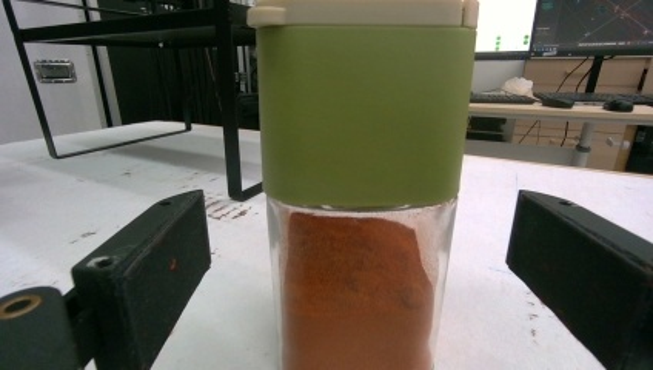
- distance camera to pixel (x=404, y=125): 8.4 cm.
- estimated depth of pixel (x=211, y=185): 32.1 cm.
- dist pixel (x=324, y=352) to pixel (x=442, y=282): 4.5 cm.
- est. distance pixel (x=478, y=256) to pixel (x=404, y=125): 15.3 cm.
